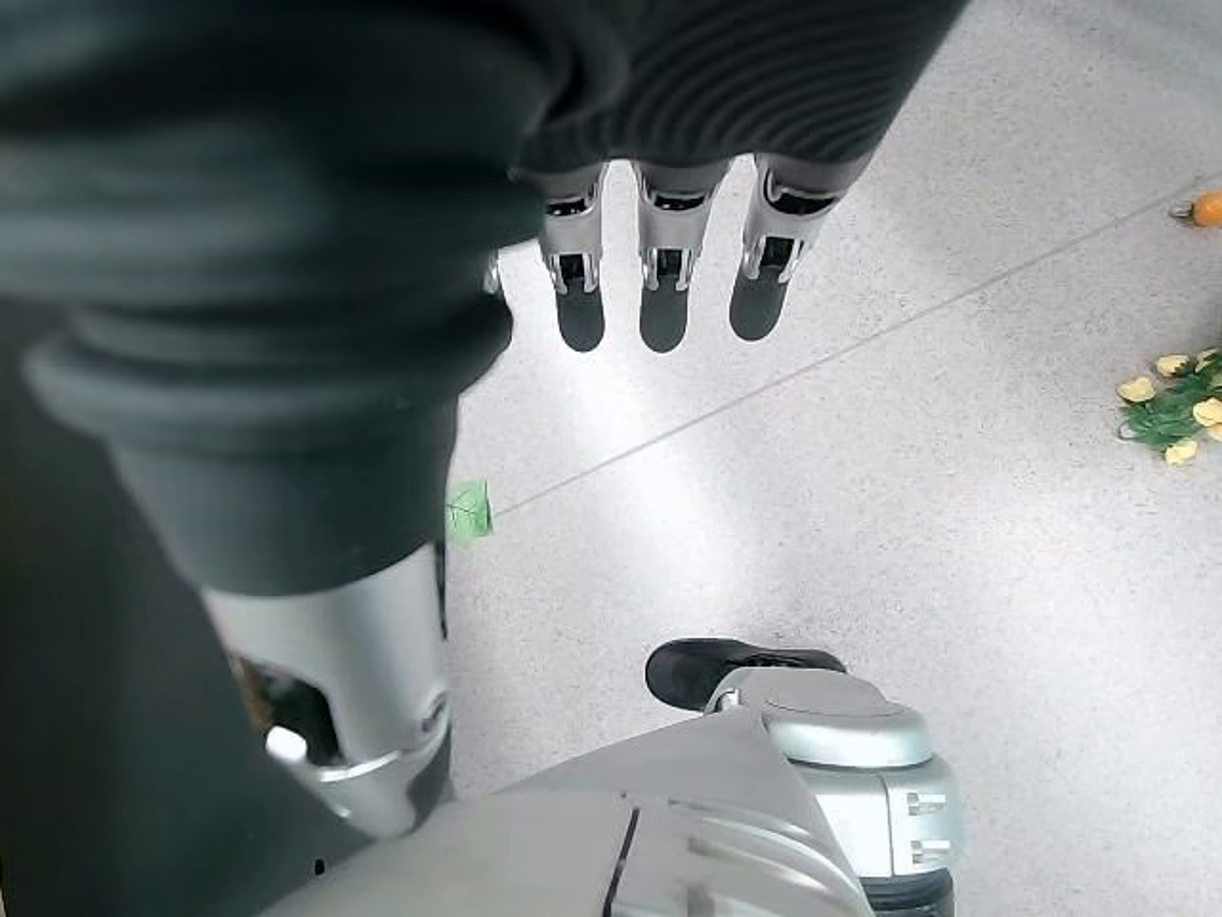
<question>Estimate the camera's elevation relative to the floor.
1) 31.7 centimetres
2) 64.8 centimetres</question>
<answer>2) 64.8 centimetres</answer>
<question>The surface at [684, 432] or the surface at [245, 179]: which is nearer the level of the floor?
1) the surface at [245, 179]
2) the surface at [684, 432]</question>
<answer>2) the surface at [684, 432]</answer>
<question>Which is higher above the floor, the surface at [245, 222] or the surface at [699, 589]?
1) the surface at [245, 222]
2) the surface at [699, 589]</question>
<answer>1) the surface at [245, 222]</answer>
